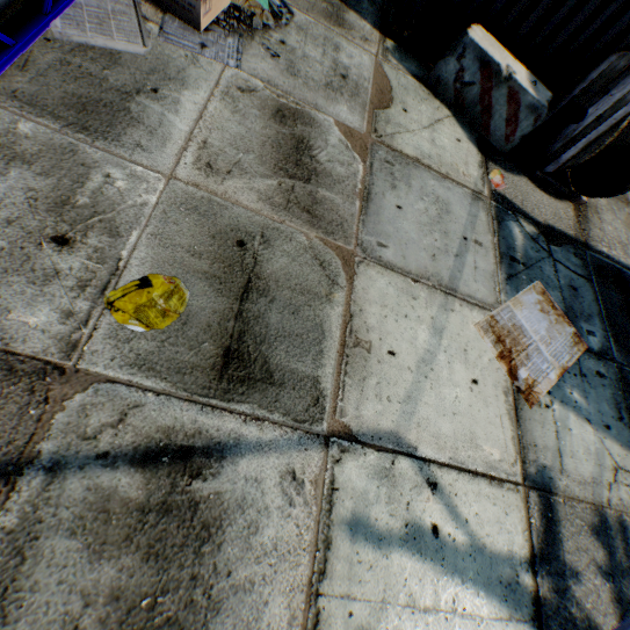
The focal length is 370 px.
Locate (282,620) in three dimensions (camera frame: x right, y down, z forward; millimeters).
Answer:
(-208, 1942, 2413)

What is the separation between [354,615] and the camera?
8.51 ft

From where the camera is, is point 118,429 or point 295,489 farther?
point 295,489

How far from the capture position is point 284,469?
278 centimetres

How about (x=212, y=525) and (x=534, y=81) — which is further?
(x=534, y=81)

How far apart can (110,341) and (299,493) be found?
1.75m

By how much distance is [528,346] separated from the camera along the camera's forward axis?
4493 mm

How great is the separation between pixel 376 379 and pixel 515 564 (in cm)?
194

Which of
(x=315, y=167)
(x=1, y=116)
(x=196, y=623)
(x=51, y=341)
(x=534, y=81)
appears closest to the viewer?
(x=196, y=623)

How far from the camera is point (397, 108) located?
17.9 feet

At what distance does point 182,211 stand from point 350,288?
1.73m

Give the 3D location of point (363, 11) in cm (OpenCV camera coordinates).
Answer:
(84, -525, 629)

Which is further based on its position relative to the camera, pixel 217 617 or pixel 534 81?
pixel 534 81

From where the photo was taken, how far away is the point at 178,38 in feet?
13.6

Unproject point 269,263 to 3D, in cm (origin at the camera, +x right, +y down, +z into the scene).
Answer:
(-42, -48, 344)

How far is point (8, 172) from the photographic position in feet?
9.17

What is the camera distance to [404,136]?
5231 mm

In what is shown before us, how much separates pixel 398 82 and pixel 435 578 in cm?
637

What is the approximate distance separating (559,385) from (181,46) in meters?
5.86

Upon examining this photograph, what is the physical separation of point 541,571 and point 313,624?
218cm

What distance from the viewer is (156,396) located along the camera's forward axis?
261 cm

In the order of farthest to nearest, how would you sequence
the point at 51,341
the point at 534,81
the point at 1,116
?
the point at 534,81
the point at 1,116
the point at 51,341

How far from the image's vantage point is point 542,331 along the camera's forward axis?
472 cm
